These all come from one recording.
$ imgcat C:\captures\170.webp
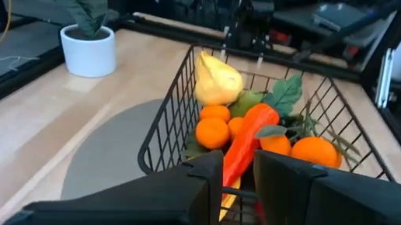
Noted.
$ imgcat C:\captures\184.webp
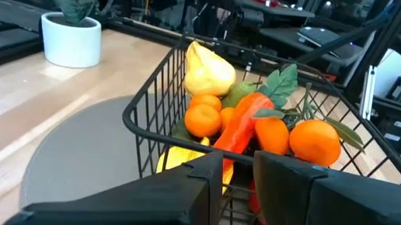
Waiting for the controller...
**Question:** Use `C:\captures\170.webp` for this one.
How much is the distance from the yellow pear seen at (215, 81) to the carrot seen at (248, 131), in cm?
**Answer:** around 10.2 cm

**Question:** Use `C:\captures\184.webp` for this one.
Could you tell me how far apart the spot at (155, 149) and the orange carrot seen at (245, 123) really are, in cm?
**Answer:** around 12.3 cm

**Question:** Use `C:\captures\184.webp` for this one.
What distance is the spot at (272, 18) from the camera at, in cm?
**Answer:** around 103.9 cm

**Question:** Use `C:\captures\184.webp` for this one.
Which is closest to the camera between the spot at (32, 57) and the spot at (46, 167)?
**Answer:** the spot at (46, 167)

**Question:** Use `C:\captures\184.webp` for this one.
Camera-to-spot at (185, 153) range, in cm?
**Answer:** around 23.7 cm

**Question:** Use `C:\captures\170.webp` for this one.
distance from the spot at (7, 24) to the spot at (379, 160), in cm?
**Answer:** around 349.3 cm

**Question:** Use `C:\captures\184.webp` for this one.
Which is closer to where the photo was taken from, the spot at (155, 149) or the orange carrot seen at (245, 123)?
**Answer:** the orange carrot seen at (245, 123)

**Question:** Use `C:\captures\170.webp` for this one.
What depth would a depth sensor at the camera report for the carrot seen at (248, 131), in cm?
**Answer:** around 29.1 cm

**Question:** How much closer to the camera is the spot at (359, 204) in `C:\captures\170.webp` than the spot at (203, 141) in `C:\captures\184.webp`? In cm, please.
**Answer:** 22.7 cm

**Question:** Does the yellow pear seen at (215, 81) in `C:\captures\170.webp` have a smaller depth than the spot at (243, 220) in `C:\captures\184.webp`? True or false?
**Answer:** false

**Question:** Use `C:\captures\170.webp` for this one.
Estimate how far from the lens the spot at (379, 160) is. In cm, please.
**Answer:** around 23.5 cm

